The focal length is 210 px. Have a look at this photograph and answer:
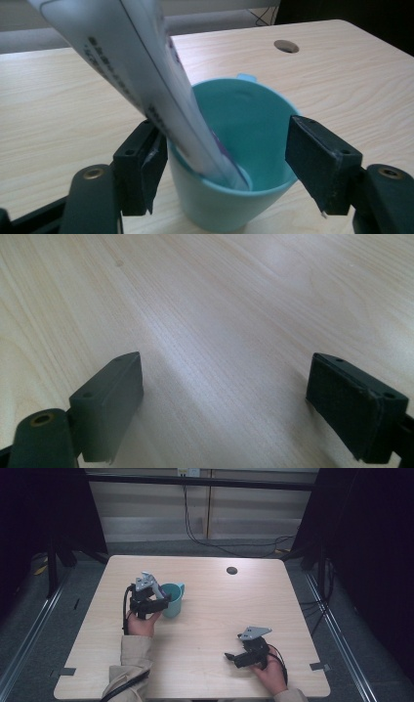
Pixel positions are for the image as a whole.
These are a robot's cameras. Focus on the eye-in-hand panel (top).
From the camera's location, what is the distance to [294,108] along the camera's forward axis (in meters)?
0.127

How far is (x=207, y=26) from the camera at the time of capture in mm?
1741

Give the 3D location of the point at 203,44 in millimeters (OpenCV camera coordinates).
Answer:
(-6, -130, 379)

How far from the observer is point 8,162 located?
19.8cm

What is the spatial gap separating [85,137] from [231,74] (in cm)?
21.5

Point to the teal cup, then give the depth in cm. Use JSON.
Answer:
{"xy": [259, 142], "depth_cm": 17.6}

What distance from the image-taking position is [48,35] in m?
1.524

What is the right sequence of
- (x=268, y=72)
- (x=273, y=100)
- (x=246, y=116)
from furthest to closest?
1. (x=268, y=72)
2. (x=246, y=116)
3. (x=273, y=100)

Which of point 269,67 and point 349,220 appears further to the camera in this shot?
point 269,67

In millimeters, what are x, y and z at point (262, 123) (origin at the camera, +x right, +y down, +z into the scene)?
(43, 5, 167)

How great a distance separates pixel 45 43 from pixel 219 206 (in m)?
1.863

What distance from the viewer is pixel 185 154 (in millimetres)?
83

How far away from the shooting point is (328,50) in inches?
16.07

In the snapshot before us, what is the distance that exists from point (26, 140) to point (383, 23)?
4.049ft

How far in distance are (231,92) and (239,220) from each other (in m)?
0.087

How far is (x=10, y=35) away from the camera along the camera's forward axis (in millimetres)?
1447

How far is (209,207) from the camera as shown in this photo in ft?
0.336

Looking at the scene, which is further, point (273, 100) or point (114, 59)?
point (273, 100)
